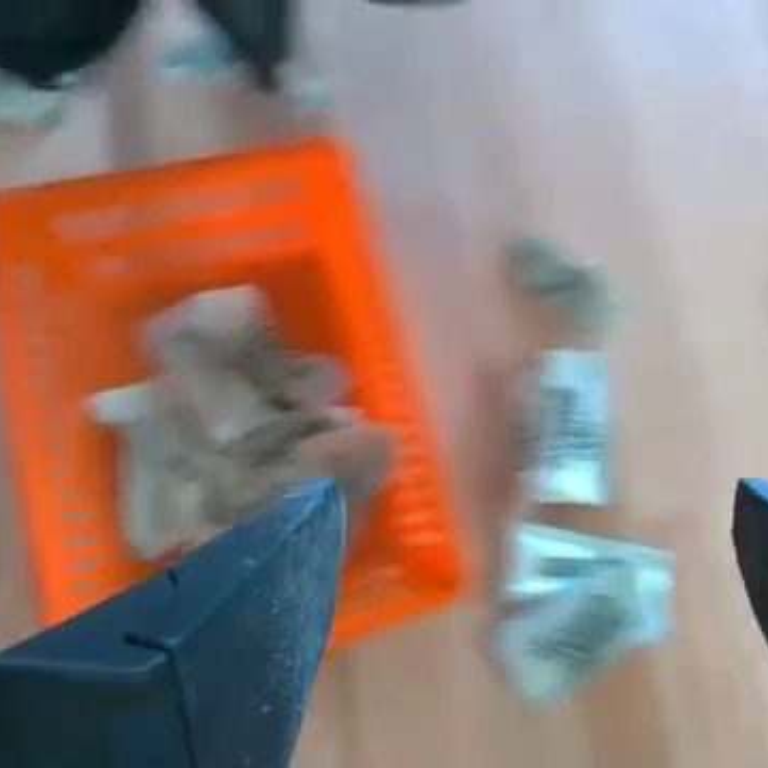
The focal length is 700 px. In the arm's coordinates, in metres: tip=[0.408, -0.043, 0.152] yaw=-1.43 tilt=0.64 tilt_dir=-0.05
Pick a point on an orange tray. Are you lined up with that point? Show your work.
Orange tray: pixel (103, 244)
Spot straight below the gripper: (467, 537)
Offset right in the picture ~ -0.123 m
Offset up in the picture ~ 0.097 m
Picture right, in the arm's axes = (cos(yaw), sin(yaw)) = (cos(-1.43), sin(-1.43)) = (0.140, -0.990)
Picture up, in the arm's axes = (-sin(yaw), cos(yaw)) = (0.990, 0.140)
Move = offset right * picture right + offset up * picture up = -0.123 * (0.140, -0.990) + 0.097 * (0.990, 0.140) = (0.079, 0.135) m
New position = tip + move = (0.408, -0.043) + (0.079, 0.135) = (0.487, 0.092) m
Length of the move = sqrt(0.079**2 + 0.135**2) = 0.156 m
Lined up (within 0.02 m)? 0.156 >= 0.02, so no
